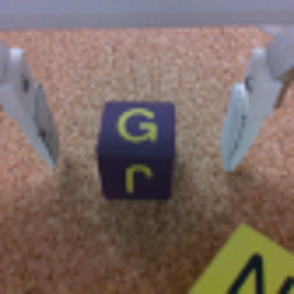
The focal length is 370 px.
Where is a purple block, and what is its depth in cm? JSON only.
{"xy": [148, 152], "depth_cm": 14.5}
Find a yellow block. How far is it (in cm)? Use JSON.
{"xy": [260, 264], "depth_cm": 11.5}
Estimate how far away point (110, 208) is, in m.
0.17
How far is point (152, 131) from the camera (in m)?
0.15
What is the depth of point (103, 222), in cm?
16.8
